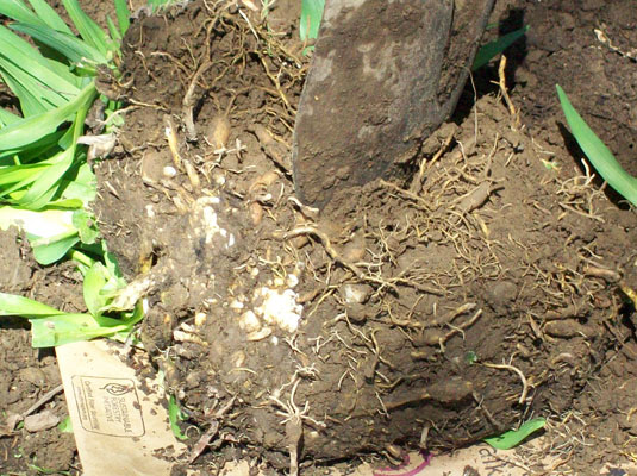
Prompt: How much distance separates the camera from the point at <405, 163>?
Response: 94 cm

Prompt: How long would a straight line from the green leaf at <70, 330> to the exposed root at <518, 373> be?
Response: 44 cm

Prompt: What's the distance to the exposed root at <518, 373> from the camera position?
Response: 93 cm

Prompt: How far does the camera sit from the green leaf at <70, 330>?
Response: 106 cm

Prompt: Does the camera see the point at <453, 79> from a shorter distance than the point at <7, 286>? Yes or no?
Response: yes

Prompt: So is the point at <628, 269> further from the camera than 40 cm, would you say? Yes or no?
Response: yes

